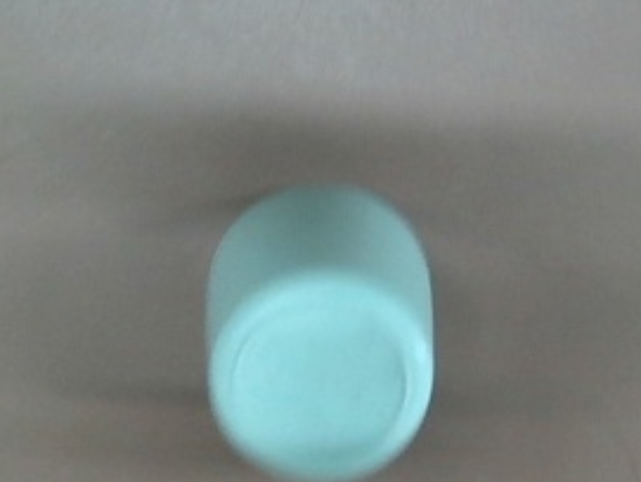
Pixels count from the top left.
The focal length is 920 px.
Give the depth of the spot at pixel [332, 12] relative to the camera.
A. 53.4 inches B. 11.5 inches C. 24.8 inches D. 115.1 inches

B.

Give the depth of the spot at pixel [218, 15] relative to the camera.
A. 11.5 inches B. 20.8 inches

A.

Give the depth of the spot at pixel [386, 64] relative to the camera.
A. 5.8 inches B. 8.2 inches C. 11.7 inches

C.

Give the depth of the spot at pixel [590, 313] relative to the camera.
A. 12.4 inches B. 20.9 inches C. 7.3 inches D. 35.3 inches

A.

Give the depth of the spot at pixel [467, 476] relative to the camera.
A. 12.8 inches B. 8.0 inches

A.

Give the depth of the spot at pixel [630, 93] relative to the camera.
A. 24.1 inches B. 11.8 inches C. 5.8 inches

B.

